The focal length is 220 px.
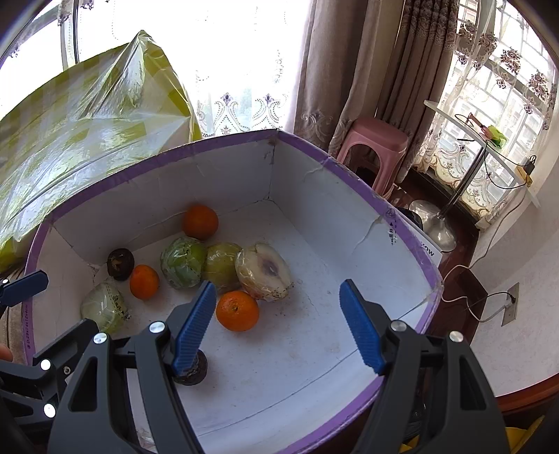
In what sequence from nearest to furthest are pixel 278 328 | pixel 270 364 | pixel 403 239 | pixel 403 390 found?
pixel 403 390
pixel 403 239
pixel 270 364
pixel 278 328

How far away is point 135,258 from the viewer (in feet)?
0.76

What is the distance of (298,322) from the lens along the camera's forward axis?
0.21m

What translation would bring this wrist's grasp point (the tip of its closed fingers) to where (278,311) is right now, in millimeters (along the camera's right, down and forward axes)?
(-1, 49, 86)

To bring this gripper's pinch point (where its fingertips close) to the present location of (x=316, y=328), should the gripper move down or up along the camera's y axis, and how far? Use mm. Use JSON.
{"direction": "down", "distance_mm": 66}

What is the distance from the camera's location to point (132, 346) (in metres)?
0.06

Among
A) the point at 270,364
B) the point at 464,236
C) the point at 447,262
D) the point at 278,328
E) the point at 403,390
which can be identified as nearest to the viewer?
the point at 403,390

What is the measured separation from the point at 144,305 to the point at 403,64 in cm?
149.3

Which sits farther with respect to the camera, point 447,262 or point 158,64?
point 447,262

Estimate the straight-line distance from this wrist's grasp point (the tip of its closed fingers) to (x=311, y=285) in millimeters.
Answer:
117

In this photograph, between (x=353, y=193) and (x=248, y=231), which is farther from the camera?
(x=248, y=231)

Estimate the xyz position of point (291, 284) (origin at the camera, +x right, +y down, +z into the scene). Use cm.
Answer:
(1.3, 5.6, 21.6)

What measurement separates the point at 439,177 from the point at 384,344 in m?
1.74

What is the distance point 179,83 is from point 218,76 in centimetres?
66.7

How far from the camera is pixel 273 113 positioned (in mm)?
993

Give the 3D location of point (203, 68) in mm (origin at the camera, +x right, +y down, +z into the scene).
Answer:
(-301, -647, 648)

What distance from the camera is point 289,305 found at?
0.22m

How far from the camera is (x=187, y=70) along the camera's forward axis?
61.9 cm

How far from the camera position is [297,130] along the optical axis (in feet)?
3.31

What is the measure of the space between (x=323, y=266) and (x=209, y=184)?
16.9 centimetres

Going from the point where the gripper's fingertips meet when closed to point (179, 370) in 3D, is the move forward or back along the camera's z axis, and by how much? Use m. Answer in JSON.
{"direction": "back", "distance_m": 0.070}

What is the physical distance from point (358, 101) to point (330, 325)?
3.089 feet

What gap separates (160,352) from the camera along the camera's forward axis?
6.0cm

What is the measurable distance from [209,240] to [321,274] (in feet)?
0.47

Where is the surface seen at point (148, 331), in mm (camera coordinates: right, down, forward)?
(-51, 40, 67)

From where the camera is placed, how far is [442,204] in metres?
1.25

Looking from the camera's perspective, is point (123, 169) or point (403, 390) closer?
point (403, 390)
